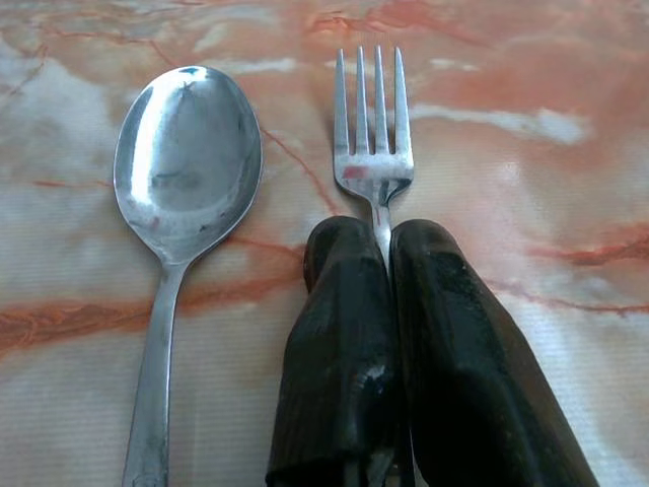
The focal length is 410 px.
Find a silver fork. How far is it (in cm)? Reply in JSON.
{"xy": [375, 177], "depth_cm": 11.7}
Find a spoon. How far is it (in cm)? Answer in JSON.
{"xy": [188, 154], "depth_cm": 12.0}
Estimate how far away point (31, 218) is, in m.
0.118
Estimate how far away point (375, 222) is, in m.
0.113
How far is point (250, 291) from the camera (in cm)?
10.3
